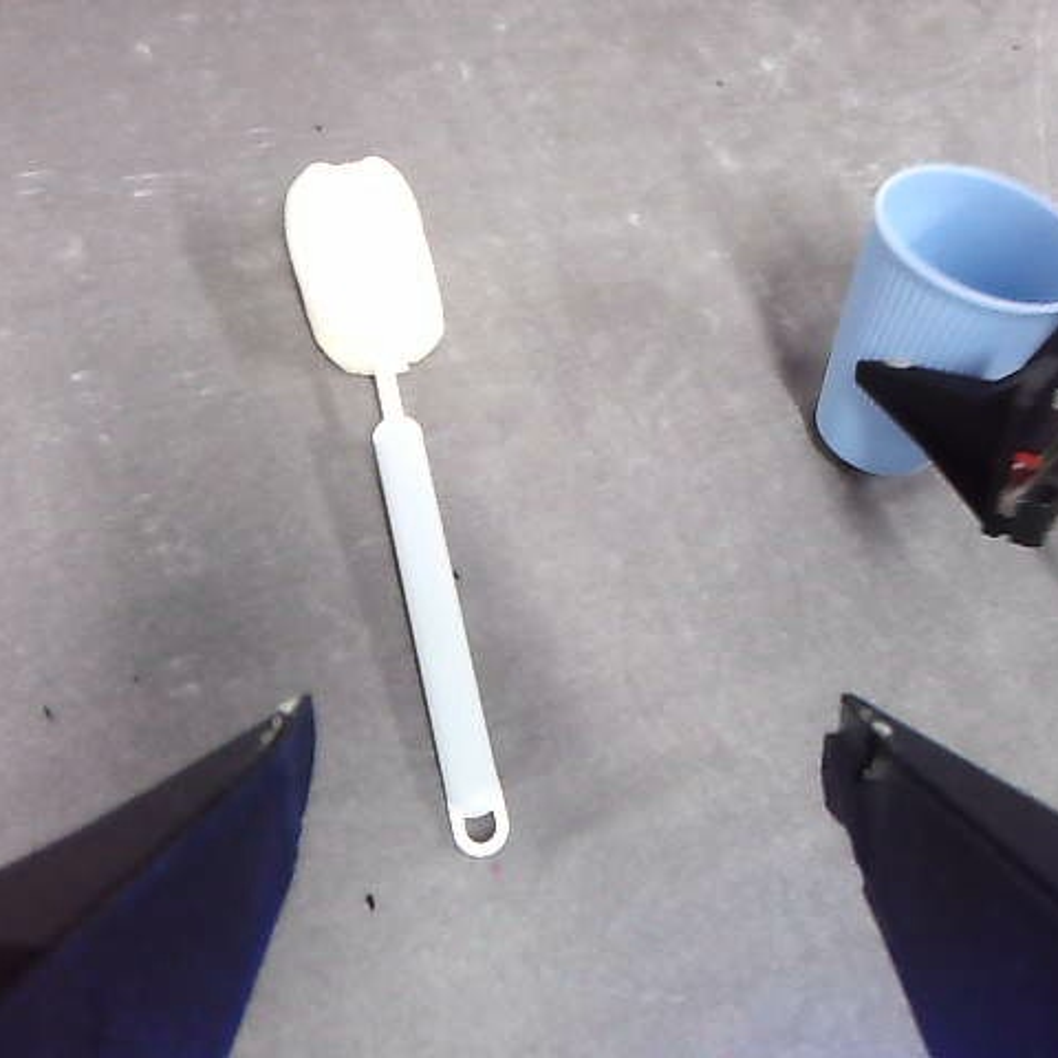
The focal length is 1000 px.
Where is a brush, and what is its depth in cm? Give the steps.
Location: (415, 508)
Edge pixels: (337, 165), (506, 840)
Apparent span = √((506 − 337)² + (840 − 165)²) = 696 px
Physical span ≈ 27.1 cm
Distance = focal length × physical span / apparent span = 1000 × 27.1 / 696 = 38.9 cm
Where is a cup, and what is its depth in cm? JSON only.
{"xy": [944, 309], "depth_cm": 36.1}
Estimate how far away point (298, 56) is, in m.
0.507
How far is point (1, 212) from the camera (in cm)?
42.5
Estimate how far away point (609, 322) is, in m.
0.473
